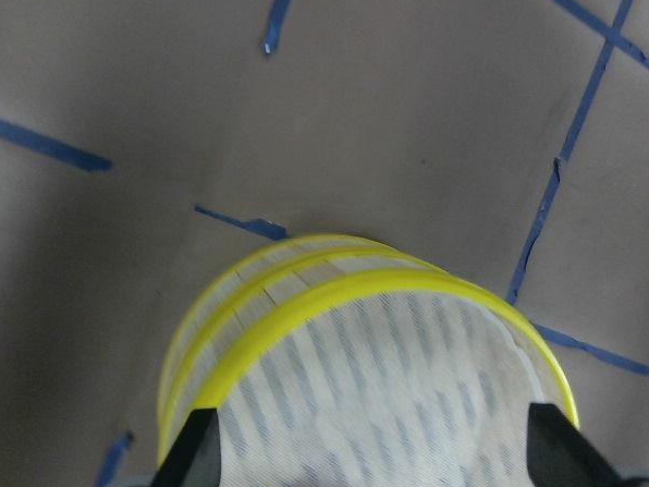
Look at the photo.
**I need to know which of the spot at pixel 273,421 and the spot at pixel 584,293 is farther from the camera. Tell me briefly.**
The farther one is the spot at pixel 584,293.

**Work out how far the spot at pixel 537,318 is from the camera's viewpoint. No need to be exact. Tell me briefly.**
Roughly 41 centimetres from the viewpoint.

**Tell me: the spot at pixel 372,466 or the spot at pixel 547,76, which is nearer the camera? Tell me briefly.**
The spot at pixel 372,466 is closer.

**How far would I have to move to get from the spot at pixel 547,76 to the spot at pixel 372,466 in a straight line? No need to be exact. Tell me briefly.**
~30 centimetres

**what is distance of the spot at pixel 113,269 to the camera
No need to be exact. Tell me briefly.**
Approximately 31 centimetres.

